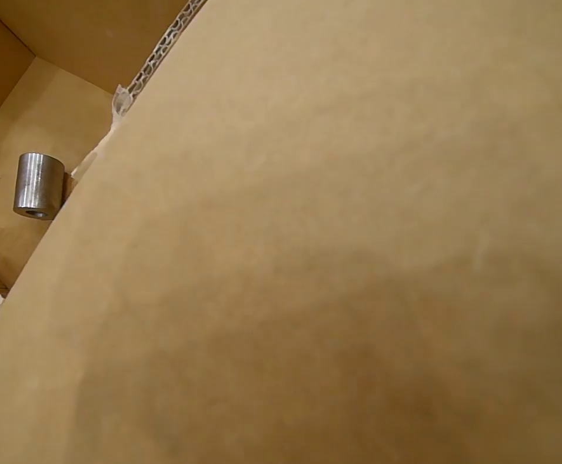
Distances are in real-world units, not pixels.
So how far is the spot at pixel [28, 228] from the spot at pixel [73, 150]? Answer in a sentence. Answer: Going straight from the spot at pixel [28, 228] to the spot at pixel [73, 150] covers 3.7 in.
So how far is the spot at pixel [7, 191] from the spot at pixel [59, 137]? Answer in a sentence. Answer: Going straight from the spot at pixel [7, 191] to the spot at pixel [59, 137] covers 3.2 in.
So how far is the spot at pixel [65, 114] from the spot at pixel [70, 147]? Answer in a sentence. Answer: Going straight from the spot at pixel [65, 114] to the spot at pixel [70, 147] covers 1.7 in.
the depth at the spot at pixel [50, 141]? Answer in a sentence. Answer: The range from the camera to the spot at pixel [50, 141] is 10.8 in.
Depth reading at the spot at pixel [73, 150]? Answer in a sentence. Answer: From the lens, the spot at pixel [73, 150] is about 10.7 in away.
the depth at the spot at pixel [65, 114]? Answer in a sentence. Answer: In camera coordinates, the spot at pixel [65, 114] has a depth of 11.1 in.
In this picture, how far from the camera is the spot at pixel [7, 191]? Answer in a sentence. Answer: The distance between the lens and the spot at pixel [7, 191] is 10.3 in.
